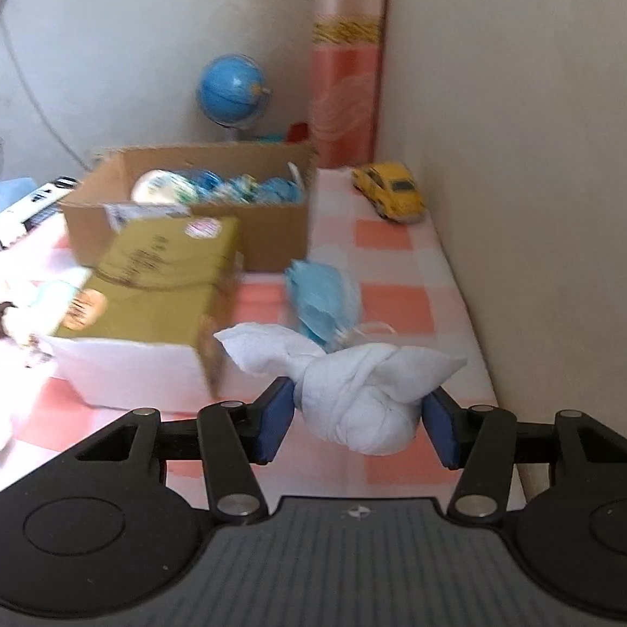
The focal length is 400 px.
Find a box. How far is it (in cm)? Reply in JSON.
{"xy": [274, 233], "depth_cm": 30.1}
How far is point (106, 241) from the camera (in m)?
0.298
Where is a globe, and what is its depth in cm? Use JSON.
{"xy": [232, 93], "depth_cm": 96.4}
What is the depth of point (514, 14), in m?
0.207
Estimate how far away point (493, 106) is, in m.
0.260
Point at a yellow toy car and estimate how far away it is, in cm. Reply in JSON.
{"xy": [388, 186], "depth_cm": 40.4}
